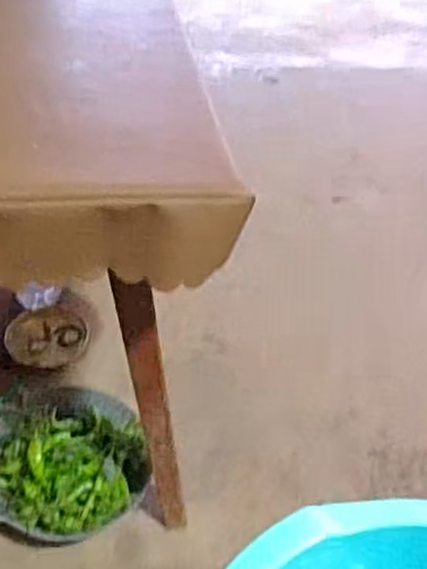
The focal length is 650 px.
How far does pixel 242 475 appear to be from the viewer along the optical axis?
1.01 metres

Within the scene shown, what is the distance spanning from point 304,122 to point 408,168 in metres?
0.31

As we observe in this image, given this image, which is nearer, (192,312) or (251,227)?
(192,312)

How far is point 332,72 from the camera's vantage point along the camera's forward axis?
2063mm

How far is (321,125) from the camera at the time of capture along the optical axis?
1.79 metres

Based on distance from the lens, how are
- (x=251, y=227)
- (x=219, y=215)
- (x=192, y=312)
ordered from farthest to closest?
(x=251, y=227) > (x=192, y=312) > (x=219, y=215)

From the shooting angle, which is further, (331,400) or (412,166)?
(412,166)

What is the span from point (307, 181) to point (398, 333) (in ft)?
1.54

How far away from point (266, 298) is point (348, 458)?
36.2 centimetres

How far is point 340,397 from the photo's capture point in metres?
1.14

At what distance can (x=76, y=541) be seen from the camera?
898mm

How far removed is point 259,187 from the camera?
153.6cm

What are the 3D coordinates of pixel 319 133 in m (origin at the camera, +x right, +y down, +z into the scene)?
(0.287, -0.410, 1.759)

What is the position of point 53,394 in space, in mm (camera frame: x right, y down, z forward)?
(-263, 180, 1083)

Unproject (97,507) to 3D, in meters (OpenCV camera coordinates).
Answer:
(-0.158, 0.301, 0.913)

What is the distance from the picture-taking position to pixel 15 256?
1.750 ft

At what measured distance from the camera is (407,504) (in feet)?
1.71

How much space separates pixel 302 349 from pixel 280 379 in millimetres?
83

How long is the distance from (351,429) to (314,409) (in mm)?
66

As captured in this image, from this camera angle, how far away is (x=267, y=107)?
1832 millimetres

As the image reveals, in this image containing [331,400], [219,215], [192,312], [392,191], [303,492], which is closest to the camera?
[219,215]

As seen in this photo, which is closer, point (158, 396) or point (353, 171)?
point (158, 396)

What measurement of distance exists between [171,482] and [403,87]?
5.128 ft
